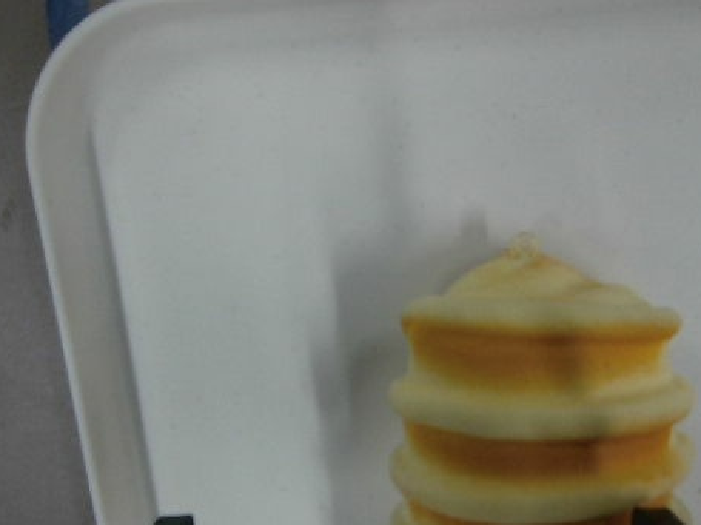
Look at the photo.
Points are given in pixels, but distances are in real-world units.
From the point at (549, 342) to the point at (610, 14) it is 7.6 centimetres.
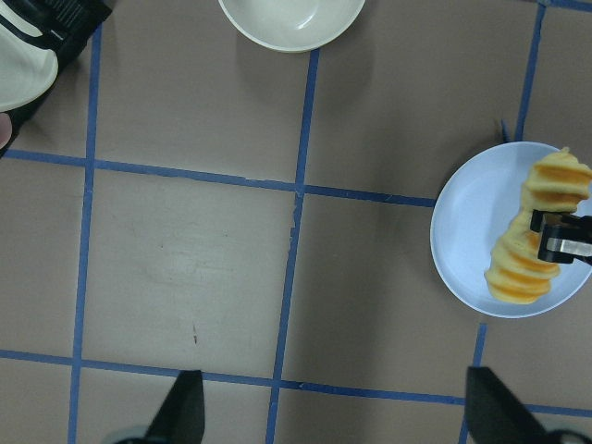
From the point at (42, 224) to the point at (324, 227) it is 32.6 centimetres.
